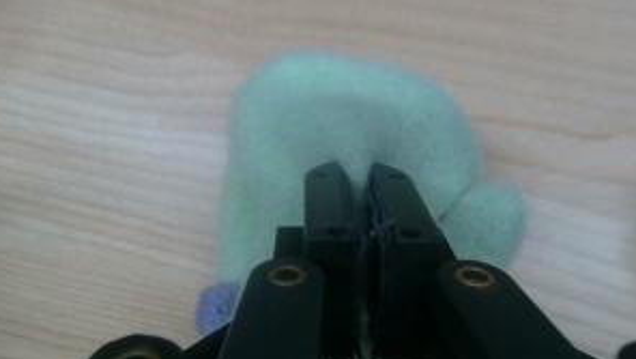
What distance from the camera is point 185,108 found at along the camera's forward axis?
170 millimetres

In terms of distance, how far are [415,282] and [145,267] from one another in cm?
10.0

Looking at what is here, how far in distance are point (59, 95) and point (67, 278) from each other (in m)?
0.074

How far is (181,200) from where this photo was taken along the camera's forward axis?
15.4 cm

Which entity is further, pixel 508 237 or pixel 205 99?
pixel 205 99

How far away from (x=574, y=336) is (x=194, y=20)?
0.568 feet

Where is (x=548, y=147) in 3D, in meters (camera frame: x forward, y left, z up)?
(0.155, -0.076, 0.011)

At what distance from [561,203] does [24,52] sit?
209 millimetres

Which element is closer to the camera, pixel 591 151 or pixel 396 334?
pixel 396 334

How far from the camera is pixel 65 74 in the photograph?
7.13 inches

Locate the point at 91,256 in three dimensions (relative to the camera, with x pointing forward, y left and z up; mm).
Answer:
(148, 73, -25)

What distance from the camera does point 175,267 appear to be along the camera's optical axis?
0.145 m

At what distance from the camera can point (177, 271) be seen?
0.473 feet

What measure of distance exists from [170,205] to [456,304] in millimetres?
113

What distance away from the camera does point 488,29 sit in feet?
0.584

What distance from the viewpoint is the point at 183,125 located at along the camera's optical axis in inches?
6.58

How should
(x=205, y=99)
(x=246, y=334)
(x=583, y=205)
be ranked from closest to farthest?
1. (x=246, y=334)
2. (x=583, y=205)
3. (x=205, y=99)

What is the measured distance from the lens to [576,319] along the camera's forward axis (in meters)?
0.132

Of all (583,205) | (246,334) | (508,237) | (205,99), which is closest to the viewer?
(246,334)

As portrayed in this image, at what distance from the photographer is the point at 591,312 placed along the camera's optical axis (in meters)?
0.132

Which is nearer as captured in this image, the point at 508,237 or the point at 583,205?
the point at 508,237

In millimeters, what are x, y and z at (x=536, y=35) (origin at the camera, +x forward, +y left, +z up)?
(175, -81, 54)

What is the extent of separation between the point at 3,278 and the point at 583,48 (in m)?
0.214
